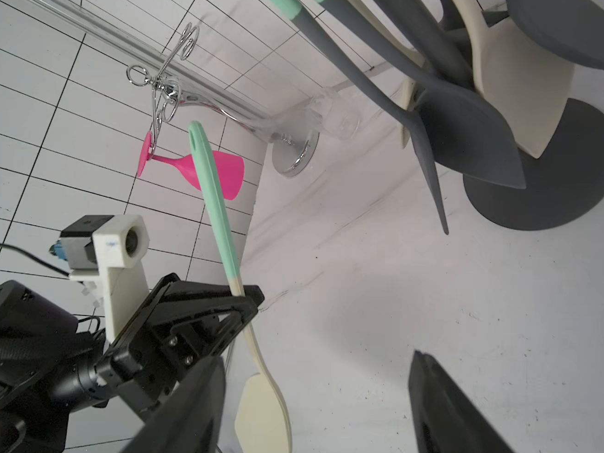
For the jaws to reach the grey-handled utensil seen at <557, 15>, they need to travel 0.160 m right, 0.097 m up and 0.171 m forward.
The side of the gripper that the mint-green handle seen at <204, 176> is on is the left.
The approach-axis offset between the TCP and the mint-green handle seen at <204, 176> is 0.138 m.
